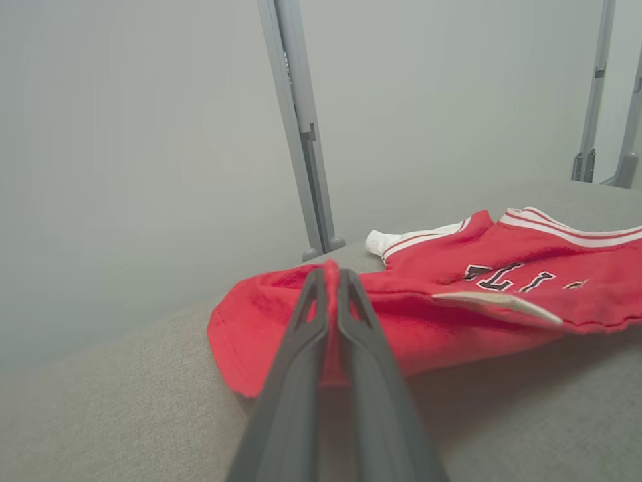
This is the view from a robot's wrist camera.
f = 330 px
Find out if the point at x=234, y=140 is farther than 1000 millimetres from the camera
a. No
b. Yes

a

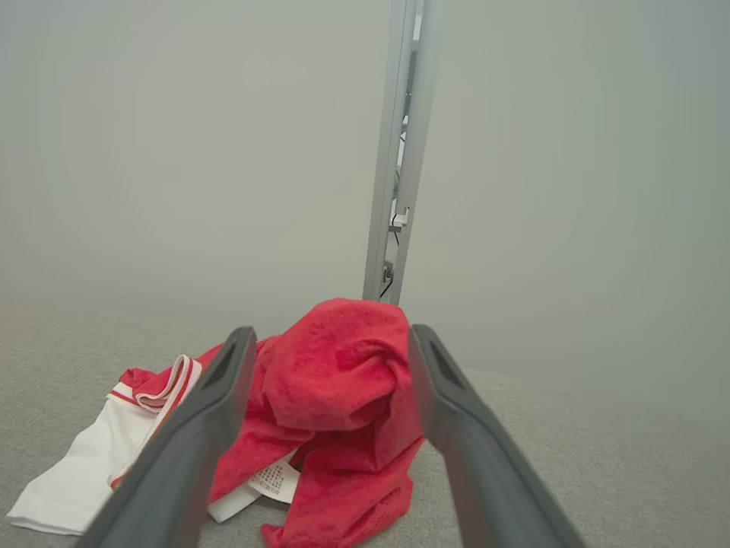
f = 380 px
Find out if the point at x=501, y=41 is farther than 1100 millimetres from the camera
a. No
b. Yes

a

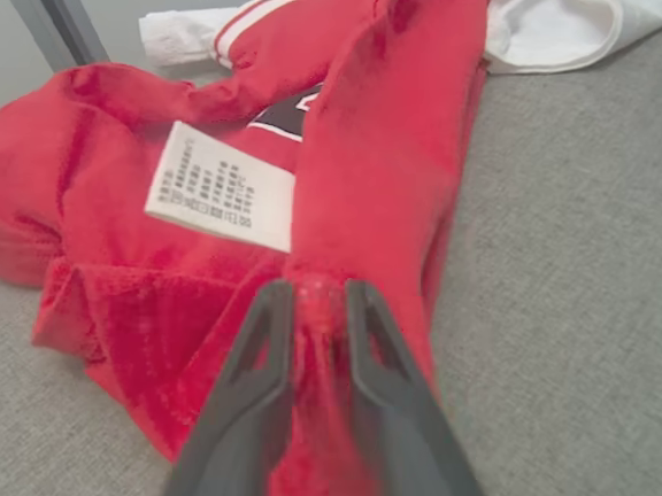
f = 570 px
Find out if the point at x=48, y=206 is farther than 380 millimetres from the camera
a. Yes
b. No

b

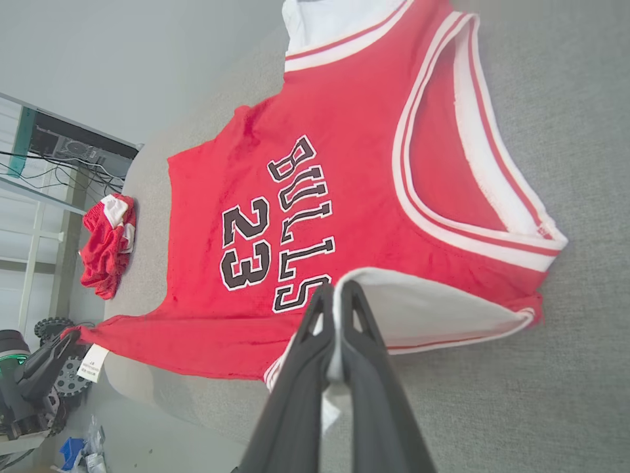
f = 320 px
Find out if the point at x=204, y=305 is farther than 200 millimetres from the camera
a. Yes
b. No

a

